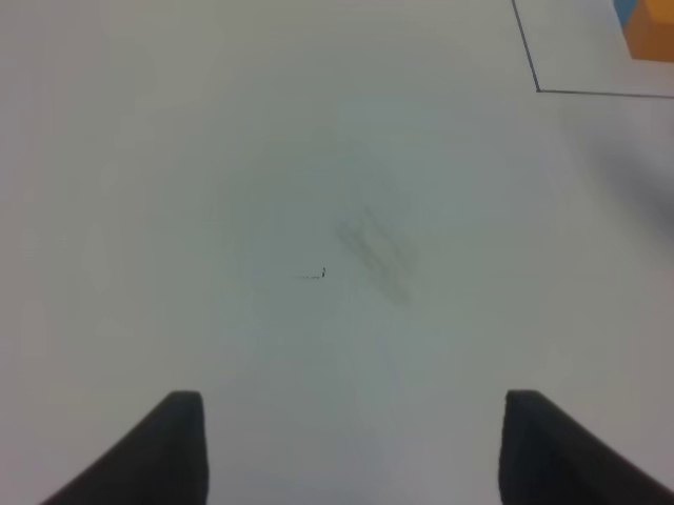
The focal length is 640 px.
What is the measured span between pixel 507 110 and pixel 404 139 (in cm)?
8.9

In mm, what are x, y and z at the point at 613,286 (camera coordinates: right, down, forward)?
(173, 19, 411)

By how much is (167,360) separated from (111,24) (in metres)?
0.282

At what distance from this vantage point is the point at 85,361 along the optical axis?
34.6cm

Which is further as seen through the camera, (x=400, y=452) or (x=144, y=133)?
(x=144, y=133)

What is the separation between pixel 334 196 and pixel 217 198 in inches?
3.01

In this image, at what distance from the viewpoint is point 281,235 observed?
0.403 meters

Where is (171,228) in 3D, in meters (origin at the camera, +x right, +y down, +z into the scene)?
(-0.106, -0.017, 0.396)

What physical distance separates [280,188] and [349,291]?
0.088 metres

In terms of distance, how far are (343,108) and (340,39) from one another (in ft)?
0.250

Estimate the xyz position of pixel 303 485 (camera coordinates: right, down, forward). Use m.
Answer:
(-0.020, 0.115, 0.323)

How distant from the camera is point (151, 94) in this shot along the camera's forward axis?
1.494 ft

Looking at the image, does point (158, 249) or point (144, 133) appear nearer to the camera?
point (158, 249)

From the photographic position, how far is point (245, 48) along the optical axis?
492mm

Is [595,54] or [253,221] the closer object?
[253,221]

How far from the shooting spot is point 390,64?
50.1 centimetres

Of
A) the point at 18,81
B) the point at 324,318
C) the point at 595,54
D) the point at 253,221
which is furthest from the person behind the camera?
the point at 595,54

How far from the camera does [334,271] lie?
1.290ft

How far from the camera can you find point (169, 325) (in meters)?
0.362

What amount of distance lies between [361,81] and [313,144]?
7.6 centimetres

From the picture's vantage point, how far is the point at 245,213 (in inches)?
16.13

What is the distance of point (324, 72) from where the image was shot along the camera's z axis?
0.488m

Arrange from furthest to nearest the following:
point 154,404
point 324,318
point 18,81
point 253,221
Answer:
1. point 18,81
2. point 253,221
3. point 324,318
4. point 154,404
